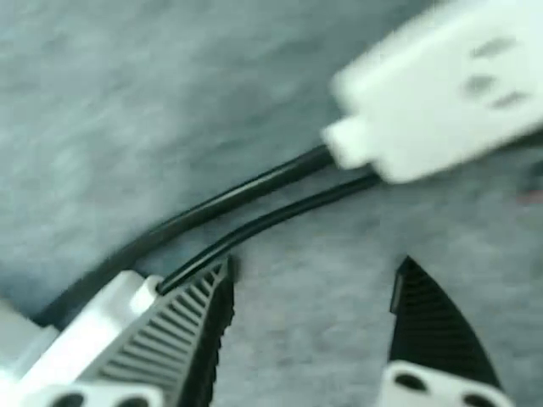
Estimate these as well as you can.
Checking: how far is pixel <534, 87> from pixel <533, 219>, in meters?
~0.053 meters.

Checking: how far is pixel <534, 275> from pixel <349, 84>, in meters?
~0.095 meters.

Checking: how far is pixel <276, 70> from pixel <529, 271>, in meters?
~0.104 meters.

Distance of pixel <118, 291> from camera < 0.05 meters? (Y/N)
N.

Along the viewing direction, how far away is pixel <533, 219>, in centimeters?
~11.8 centimeters.

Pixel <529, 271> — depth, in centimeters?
~12.5 centimeters.

